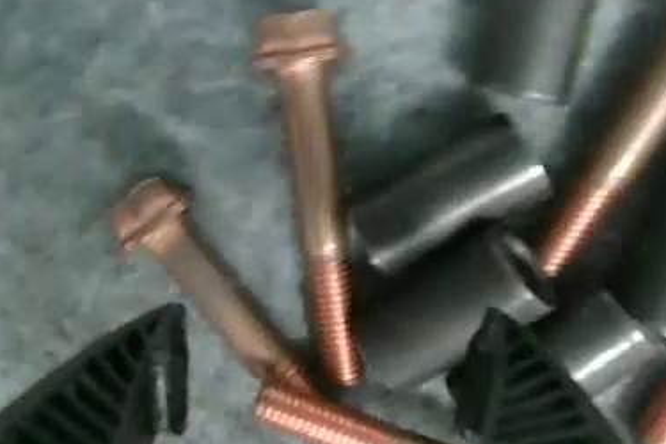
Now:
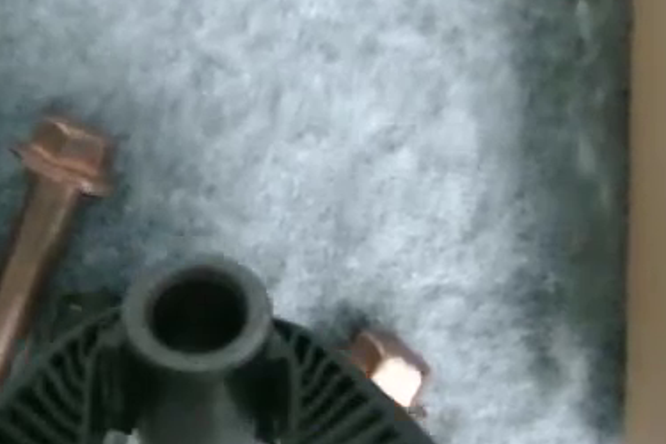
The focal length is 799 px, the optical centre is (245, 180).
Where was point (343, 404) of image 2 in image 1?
on the gripper
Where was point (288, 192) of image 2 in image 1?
out of view
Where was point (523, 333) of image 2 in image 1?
out of view
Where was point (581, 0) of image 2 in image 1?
out of view
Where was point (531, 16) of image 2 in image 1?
out of view
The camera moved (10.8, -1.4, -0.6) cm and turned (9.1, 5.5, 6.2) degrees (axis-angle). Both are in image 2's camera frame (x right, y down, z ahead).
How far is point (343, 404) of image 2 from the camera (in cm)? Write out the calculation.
Match in image 1: it moves with the camera, so can't triangulate
Estimated depth ≈ 10.3 cm
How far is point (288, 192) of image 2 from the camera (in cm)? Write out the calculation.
Match in image 1: out of view, so can't triangulate
Estimated depth ≈ 15.5 cm
